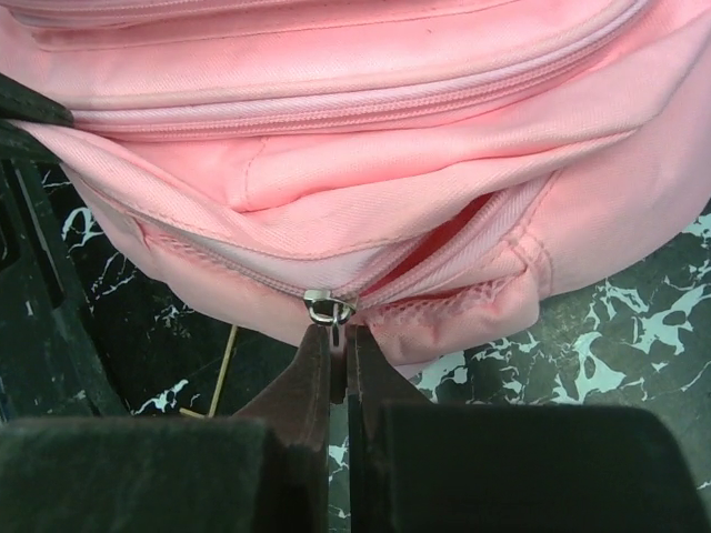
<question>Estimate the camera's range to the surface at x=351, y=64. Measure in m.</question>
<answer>0.135 m</answer>
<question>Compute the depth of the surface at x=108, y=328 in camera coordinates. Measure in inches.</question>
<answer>12.0 in</answer>
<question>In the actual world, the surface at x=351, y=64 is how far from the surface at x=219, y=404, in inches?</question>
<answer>8.2 in</answer>
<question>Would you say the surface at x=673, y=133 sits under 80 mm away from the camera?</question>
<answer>no</answer>
